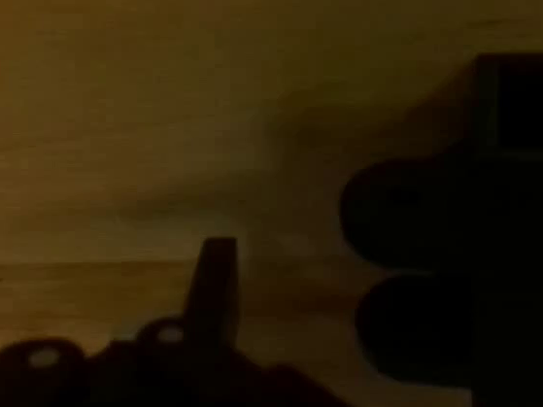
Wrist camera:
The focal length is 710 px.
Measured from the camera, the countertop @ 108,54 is 15.2 cm away.
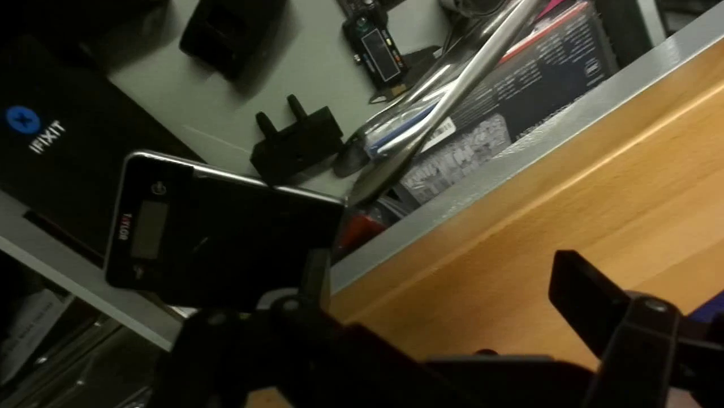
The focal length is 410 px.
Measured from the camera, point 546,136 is 29.7 cm away.
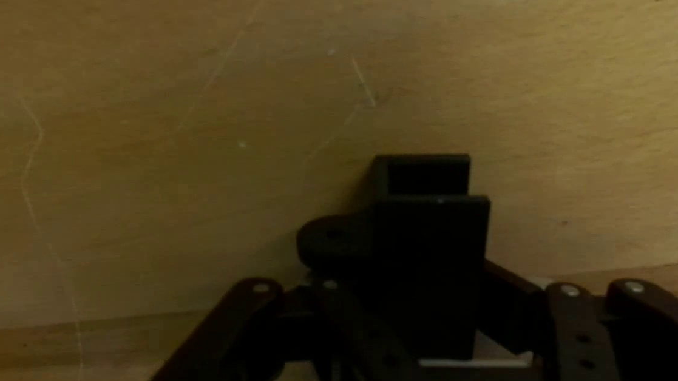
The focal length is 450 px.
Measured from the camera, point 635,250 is 15.1 cm away.
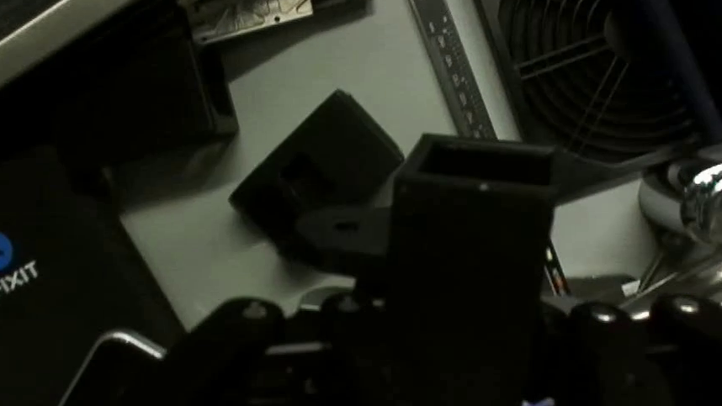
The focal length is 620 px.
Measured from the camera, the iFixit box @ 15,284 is 31.8 cm away.
